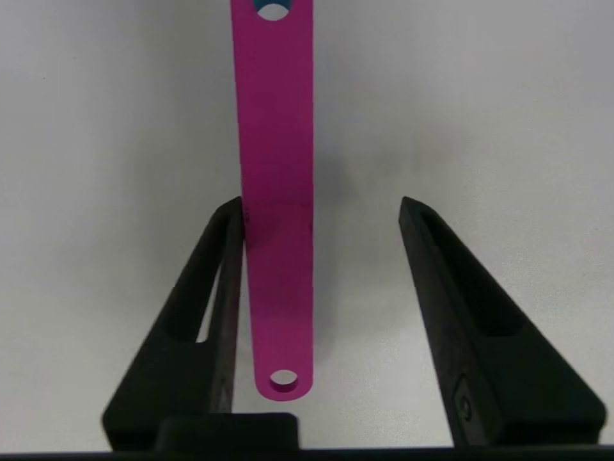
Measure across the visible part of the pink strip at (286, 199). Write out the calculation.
Real span ≈ 1.9 cm
Endpoints: (243, 200), (312, 199)
Span in pixels = √((312 - 243)² + (200 - 199)²) = 69 px
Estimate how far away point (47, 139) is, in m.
0.141
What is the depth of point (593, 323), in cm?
14.8
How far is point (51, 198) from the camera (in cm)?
14.5
